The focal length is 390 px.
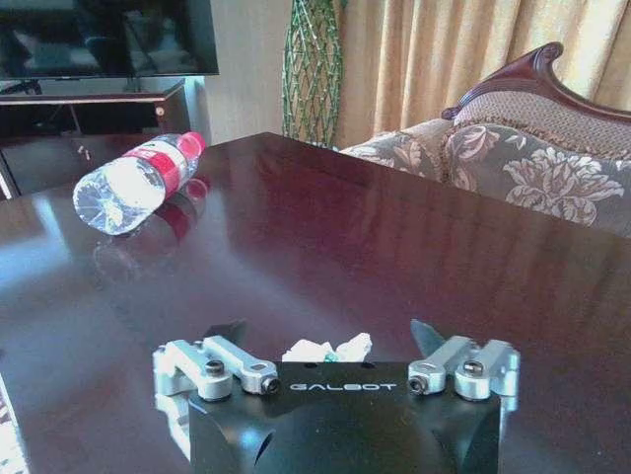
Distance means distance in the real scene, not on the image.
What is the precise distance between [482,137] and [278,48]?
6.051 ft

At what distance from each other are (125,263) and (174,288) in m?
0.066

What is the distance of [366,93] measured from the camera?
2485mm

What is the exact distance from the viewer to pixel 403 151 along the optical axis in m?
1.309

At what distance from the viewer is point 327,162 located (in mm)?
544

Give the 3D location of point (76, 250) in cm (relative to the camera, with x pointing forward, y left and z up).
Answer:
(35.6, 21.8, -1.0)

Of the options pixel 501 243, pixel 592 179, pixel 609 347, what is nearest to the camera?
pixel 609 347

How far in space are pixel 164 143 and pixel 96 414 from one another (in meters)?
0.310

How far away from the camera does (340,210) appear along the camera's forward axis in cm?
41.4

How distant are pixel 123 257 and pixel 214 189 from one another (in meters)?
0.158

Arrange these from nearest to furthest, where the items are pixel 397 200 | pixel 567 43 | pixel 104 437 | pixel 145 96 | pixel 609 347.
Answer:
pixel 104 437 → pixel 609 347 → pixel 397 200 → pixel 567 43 → pixel 145 96

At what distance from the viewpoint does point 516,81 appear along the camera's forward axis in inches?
54.78

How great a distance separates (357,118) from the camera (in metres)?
2.613

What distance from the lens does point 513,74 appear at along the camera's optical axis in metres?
1.399

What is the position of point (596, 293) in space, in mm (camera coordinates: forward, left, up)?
(286, -213, -41)

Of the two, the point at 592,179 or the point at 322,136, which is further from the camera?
the point at 322,136

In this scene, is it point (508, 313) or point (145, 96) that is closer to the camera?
point (508, 313)

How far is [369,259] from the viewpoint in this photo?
1.101ft

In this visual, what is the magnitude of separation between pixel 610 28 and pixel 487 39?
50.5 centimetres

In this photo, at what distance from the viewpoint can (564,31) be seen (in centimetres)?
168.7

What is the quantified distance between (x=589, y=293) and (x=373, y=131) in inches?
92.85

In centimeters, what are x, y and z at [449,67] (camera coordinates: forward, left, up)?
(209.0, -74.9, 93.6)
